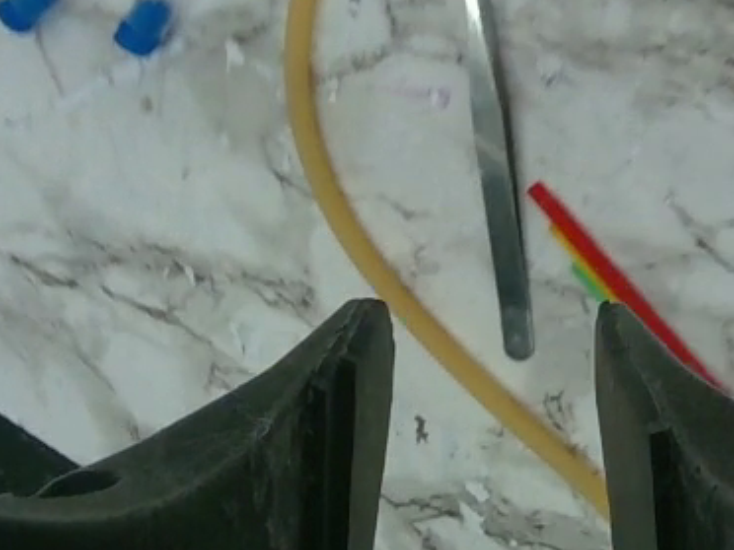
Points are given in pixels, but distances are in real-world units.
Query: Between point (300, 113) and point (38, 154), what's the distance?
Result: about 4 inches
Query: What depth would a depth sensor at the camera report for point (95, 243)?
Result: about 13 inches
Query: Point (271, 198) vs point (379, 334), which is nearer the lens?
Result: point (379, 334)
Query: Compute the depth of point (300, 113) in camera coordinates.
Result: about 10 inches
